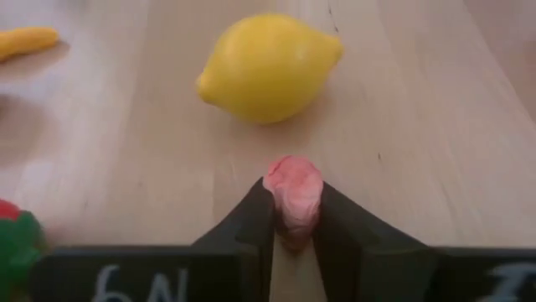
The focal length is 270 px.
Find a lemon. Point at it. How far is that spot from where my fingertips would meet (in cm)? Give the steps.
Where the fingertips would meet: pixel (293, 195), depth ≈ 10.9 cm
Lemon: pixel (270, 65), depth ≈ 10.0 cm
Forward = object depth - fingertip depth = 10.0 - 10.9 = -0.9 cm
Right of the fingertips ≈ -1.0 cm
Down from the fingertips ≈ -4.9 cm
Distance = √(forward² + right² + down²) = √((-0.9)² + (-1.0)² + (-4.9)²) = 5.1 cm
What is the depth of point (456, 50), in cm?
13.9
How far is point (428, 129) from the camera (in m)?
0.12
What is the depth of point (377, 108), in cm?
12.8
